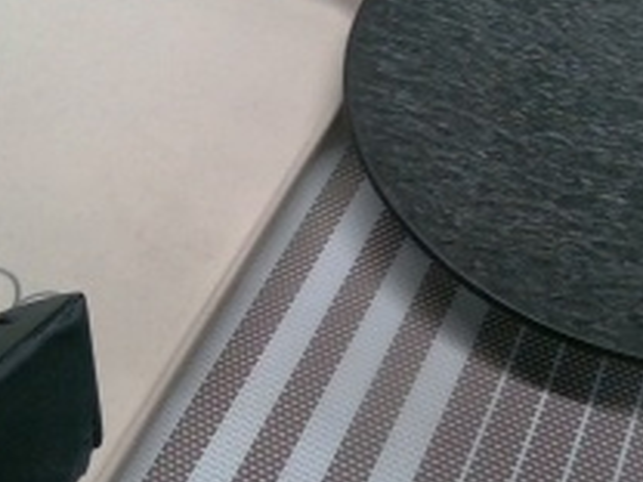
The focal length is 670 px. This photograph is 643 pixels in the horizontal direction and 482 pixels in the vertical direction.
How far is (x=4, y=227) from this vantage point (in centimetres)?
23.4

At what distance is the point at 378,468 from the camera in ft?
0.603

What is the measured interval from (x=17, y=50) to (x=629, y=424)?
0.853 feet

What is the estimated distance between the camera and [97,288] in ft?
0.719

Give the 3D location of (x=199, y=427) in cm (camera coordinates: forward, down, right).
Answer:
(19.4, 5.4, -3.5)

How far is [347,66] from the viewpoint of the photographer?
0.230 meters

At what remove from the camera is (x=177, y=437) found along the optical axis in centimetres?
19.3

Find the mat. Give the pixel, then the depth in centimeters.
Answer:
(452, 474), 18.1 centimeters

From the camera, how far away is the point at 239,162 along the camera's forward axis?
0.794ft

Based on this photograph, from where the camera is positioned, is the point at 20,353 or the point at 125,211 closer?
the point at 20,353

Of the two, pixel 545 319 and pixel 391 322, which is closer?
pixel 545 319

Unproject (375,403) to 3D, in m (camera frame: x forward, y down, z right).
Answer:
(0.194, 0.047, 0.016)

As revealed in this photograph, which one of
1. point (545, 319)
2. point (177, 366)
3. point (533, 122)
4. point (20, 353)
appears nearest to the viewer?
point (20, 353)

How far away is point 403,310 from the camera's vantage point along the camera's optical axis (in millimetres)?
208

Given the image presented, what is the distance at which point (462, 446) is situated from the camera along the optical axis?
0.185 m

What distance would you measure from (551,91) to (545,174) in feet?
0.122

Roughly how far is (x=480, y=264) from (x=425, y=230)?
19 mm

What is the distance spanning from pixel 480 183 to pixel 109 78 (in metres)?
0.149
